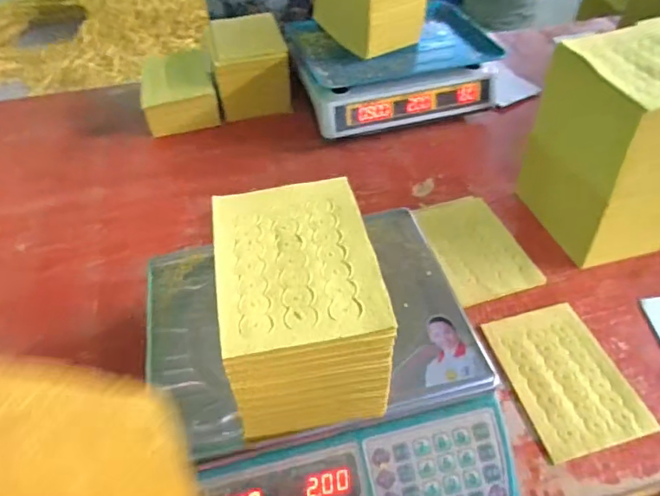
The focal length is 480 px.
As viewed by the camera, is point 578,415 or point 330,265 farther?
point 578,415

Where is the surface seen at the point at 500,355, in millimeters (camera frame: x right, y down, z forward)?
(190, 119, 539)

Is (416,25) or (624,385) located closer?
(624,385)

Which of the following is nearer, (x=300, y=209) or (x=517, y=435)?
(x=300, y=209)

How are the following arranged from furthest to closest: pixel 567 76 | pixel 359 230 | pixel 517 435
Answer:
pixel 567 76
pixel 517 435
pixel 359 230

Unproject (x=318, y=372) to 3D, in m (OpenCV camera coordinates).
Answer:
(-0.008, 0.090, 0.350)

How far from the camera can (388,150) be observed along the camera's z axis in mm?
779

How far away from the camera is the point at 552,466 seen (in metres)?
0.462

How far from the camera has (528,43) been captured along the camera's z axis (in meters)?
1.021

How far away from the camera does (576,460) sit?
46.6cm

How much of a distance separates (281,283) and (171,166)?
19.80 inches

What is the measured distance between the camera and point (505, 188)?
724mm

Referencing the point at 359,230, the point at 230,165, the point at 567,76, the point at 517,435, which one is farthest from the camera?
the point at 230,165

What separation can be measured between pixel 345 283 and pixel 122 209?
1.589 ft

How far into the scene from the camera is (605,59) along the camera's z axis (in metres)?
0.540

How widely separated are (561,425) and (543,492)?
69 millimetres

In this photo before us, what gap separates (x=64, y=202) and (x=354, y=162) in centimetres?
44.9

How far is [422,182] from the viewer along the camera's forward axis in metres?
0.735

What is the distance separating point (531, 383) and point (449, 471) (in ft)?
0.531

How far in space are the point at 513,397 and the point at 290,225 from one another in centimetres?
30.9

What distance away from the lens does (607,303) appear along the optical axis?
0.586 metres

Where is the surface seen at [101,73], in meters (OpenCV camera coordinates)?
(-1.185, -0.906, 2.487)

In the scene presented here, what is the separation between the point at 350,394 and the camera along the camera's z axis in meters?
0.373
